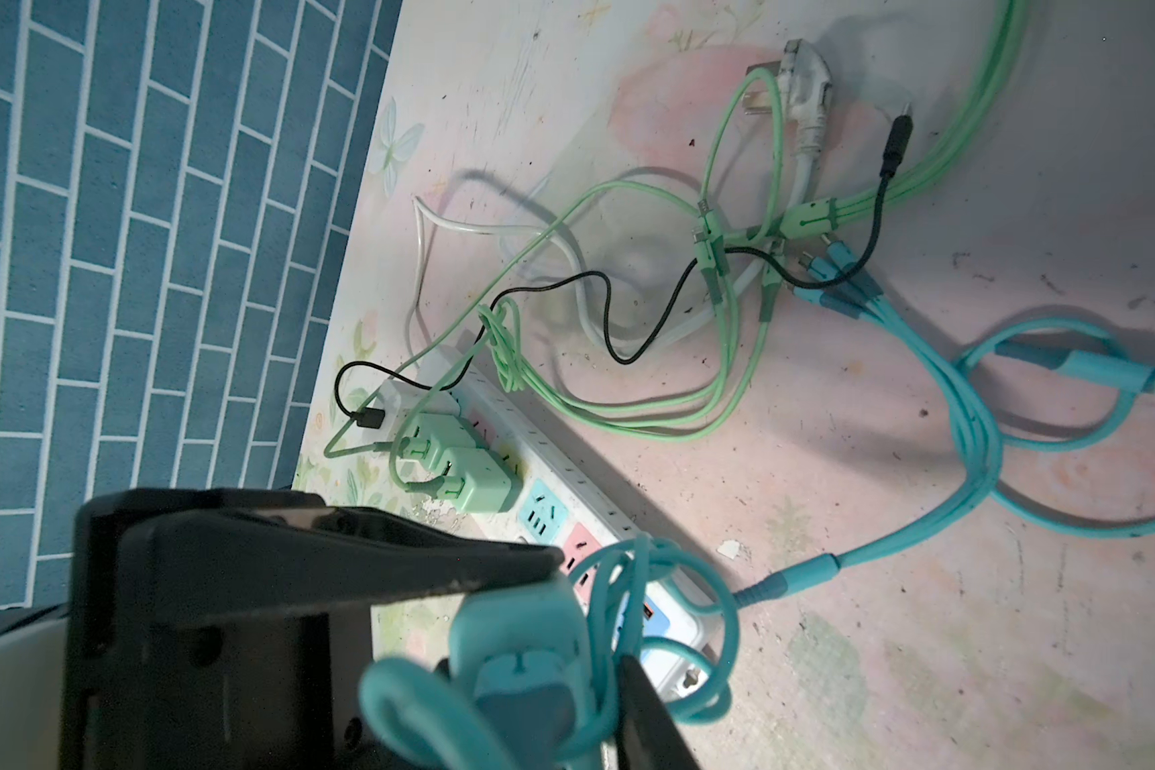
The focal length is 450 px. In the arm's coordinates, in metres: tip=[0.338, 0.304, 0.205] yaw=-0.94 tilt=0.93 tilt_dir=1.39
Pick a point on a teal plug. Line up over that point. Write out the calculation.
Teal plug: pixel (518, 628)
Going straight down, the gripper lands at: (774, 571)
Error right in the picture ≈ 0.007 m (measured in the arm's xy plane; from this camera angle, the point appears left of the landing spot)
Error up in the picture ≈ 0.013 m (measured in the arm's xy plane; from this camera angle, the point appears below the landing spot)
Picture right, in the arm's axes = (cos(yaw), sin(yaw)) = (cos(-0.94), sin(-0.94)) = (0.590, -0.808)
Picture up, in the arm's axes = (-sin(yaw), cos(yaw)) = (0.808, 0.590)
Move = error right × picture right + error up × picture up = 0.007 × (0.590, -0.808) + 0.013 × (0.808, 0.590) = (0.015, 0.002) m
New position = tip + move = (0.338, 0.304) + (0.015, 0.002) = (0.353, 0.306) m
Length of the move = √(0.015² + 0.002²) = 0.015 m
Lined up already (within 0.02 m)? 0.015 < 0.02, so yes
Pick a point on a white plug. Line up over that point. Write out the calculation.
White plug: pixel (803, 90)
Going straight down, the gripper lands at: (774, 571)
Error right in the picture ≈ 0.036 m
Error up in the picture ≈ 0.217 m
Picture right, in the arm's axes = (cos(yaw), sin(yaw)) = (cos(-0.94), sin(-0.94)) = (0.590, -0.808)
Picture up, in the arm's axes = (-sin(yaw), cos(yaw)) = (0.808, 0.590)
Move = error right × picture right + error up × picture up = 0.036 × (0.590, -0.808) + 0.217 × (0.808, 0.590) = (0.197, 0.099) m
New position = tip + move = (0.338, 0.304) + (0.197, 0.099) = (0.535, 0.403) m
Length of the move = √(0.197² + 0.099²) = 0.220 m
Lined up already (within 0.02 m)? 0.220 ≥ 0.02, so no
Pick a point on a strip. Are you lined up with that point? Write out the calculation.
Strip: pixel (573, 474)
Going straight down, the gripper lands at: (774, 571)
Error right in the picture ≈ -0.114 m
Error up in the picture ≈ 0.049 m
Picture right, in the arm's axes = (cos(yaw), sin(yaw)) = (cos(-0.94), sin(-0.94)) = (0.590, -0.808)
Picture up, in the arm's axes = (-sin(yaw), cos(yaw)) = (0.808, 0.590)
Move = error right × picture right + error up × picture up = -0.114 × (0.590, -0.808) + 0.049 × (0.808, 0.590) = (-0.028, 0.121) m
New position = tip + move = (0.338, 0.304) + (-0.028, 0.121) = (0.310, 0.425) m
Length of the move = √((-0.028)² + 0.121²) = 0.124 m
Lined up (within 0.02 m)? 0.124 ≥ 0.02, so no
